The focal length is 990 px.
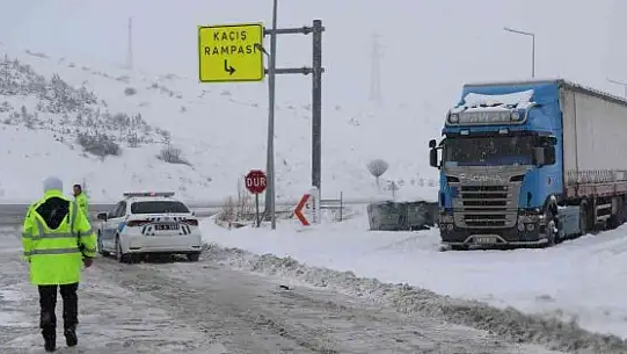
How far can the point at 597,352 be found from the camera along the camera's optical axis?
9.85 meters

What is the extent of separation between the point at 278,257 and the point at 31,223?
35.4 ft

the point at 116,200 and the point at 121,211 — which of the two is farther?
the point at 116,200

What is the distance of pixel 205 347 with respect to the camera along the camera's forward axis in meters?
10.5

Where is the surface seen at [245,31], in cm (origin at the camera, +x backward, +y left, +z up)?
(-3084, 212, 449)

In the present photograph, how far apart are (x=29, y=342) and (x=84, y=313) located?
2360mm

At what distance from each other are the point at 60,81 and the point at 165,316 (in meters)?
70.2

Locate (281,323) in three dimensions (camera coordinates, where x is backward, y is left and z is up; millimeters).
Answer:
(-12224, 399, -1798)

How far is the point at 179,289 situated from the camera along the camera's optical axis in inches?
635

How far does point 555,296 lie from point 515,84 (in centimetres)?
1071

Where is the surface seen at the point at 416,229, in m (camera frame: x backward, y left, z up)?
(-29.08, -3.04, -1.54)

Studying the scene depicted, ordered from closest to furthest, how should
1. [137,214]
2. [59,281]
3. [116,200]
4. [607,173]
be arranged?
[59,281] → [137,214] → [607,173] → [116,200]

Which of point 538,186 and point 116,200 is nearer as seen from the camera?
point 538,186

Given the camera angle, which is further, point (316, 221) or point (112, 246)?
point (316, 221)

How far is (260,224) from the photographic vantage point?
2970cm

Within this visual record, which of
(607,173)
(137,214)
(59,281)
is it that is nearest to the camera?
(59,281)

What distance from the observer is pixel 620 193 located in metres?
29.7

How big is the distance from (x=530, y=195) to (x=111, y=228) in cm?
925

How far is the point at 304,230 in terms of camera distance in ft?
89.8

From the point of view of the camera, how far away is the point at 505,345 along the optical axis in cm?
1063

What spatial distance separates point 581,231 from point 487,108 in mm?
5288

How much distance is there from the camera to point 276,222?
3132 centimetres

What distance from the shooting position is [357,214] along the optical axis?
121 ft
